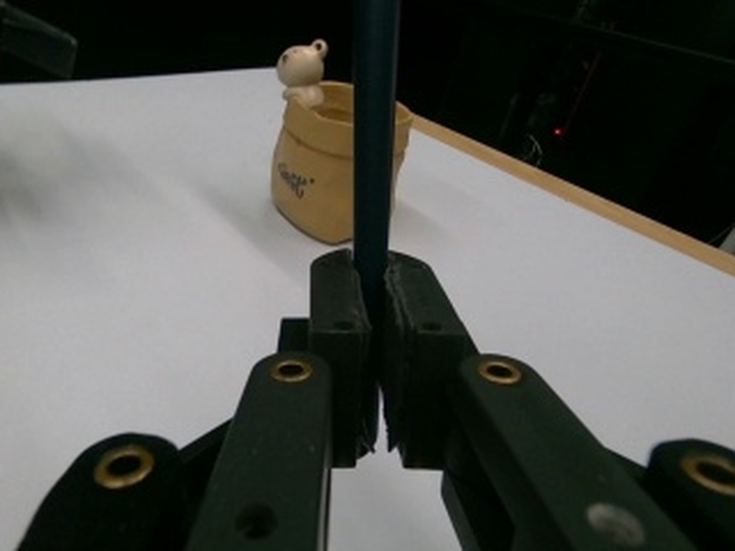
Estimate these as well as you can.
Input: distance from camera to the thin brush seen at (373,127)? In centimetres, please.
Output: 8 centimetres from the camera.
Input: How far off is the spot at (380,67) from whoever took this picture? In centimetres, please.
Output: It's roughly 8 centimetres from the lens.
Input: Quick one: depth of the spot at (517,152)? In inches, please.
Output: It's about 77 inches away.
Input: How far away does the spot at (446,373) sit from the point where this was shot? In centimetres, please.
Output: About 8 centimetres.
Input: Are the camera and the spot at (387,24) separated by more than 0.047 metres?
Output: yes
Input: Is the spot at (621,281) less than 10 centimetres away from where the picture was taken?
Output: no
